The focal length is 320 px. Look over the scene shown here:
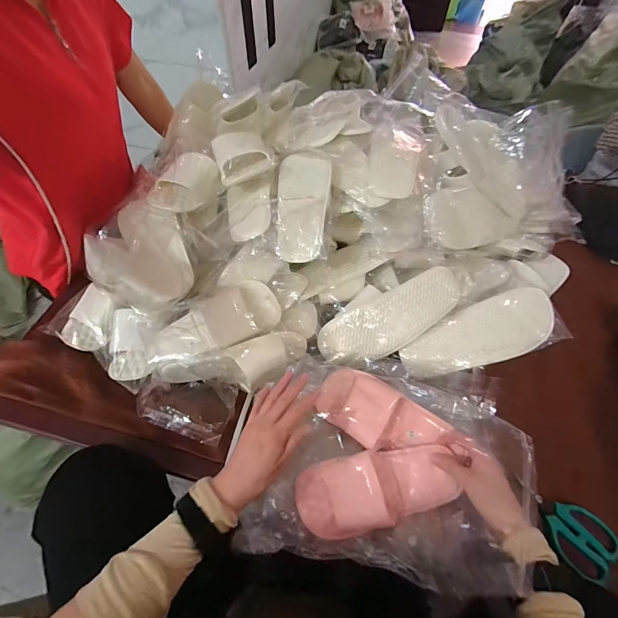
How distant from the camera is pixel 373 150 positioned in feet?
1.97

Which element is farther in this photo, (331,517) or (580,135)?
(580,135)

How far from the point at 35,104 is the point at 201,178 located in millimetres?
243

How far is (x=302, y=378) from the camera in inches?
18.14

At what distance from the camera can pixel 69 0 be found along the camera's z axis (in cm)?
48.5

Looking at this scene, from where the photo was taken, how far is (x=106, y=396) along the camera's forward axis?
553mm

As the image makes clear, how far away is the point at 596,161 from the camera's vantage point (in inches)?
44.13

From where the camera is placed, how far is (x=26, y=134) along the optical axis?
1.552 feet

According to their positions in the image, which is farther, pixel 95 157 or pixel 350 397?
pixel 95 157

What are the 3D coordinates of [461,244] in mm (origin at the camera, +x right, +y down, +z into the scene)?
(285, -120, 596)

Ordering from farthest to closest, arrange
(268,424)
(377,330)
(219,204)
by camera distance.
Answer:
(219,204) > (377,330) > (268,424)

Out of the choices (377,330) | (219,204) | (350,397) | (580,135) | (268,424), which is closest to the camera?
(268,424)

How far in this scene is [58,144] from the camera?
0.52 metres

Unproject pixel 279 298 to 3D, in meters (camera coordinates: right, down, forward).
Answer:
(-0.051, -0.019, 0.551)

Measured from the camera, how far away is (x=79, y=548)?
0.44 m

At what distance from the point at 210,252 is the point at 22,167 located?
0.32 m

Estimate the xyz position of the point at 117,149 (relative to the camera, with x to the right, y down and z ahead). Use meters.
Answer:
(-0.389, -0.325, 0.647)

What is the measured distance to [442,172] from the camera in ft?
1.89

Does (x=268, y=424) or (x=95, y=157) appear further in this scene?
(x=95, y=157)

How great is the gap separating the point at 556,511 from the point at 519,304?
12.58 inches

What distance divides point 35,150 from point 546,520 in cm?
93.8

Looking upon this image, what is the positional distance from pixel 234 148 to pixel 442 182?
0.39 m

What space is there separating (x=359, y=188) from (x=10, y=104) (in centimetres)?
52.7
